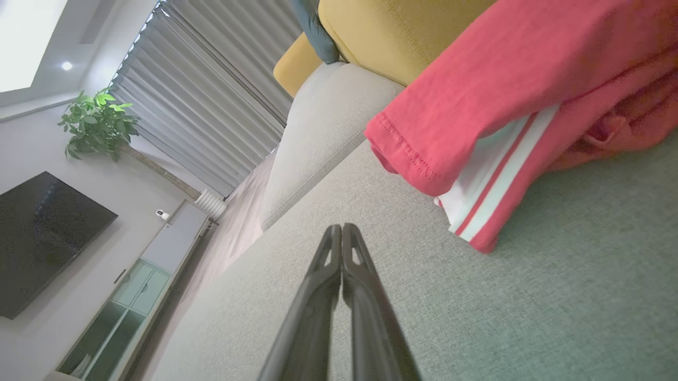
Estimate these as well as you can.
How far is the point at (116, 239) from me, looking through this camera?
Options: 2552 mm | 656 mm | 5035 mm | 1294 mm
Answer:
2552 mm
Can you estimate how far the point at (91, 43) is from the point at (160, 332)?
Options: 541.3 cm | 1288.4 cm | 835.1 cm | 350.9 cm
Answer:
350.9 cm
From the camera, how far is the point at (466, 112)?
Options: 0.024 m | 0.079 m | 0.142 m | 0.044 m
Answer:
0.142 m
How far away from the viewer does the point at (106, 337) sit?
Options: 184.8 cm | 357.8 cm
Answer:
184.8 cm
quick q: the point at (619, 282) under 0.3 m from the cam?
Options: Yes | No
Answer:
Yes
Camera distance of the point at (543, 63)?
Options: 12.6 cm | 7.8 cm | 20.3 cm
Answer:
12.6 cm
